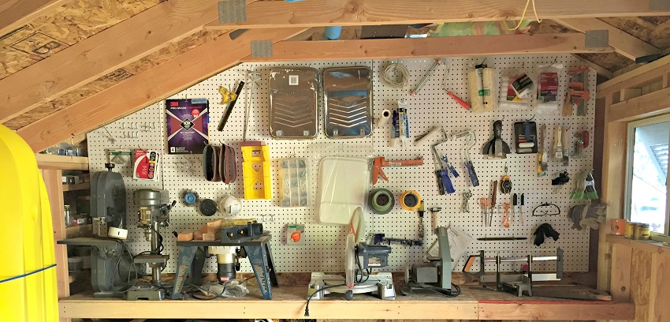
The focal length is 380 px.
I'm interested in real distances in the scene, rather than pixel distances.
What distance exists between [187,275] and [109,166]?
794mm

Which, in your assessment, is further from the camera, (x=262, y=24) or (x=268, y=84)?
(x=268, y=84)

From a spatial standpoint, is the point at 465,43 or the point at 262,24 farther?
the point at 465,43

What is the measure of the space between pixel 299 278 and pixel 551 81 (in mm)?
1889

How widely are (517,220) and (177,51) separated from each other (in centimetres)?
214

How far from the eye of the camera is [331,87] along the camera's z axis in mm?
2223

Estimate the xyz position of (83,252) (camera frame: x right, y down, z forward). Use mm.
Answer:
(-1537, 562, 2314)

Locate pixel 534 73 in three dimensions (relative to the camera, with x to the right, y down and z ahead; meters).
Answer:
(1.15, -0.51, 2.19)

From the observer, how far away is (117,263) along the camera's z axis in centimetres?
215

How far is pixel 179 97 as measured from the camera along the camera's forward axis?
2287 millimetres

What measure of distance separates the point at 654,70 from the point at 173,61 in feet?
7.76

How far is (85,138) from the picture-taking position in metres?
2.33

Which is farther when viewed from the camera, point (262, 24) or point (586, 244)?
point (586, 244)

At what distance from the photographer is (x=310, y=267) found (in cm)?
232

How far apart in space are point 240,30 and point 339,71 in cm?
60

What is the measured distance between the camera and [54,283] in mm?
1721

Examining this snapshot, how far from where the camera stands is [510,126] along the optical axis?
7.28ft

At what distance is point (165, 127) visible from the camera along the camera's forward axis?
90.8 inches

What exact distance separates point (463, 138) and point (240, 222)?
4.53 ft

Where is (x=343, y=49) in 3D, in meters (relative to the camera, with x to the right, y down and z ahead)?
(0.05, -0.62, 2.09)

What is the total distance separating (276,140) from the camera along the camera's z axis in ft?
7.50
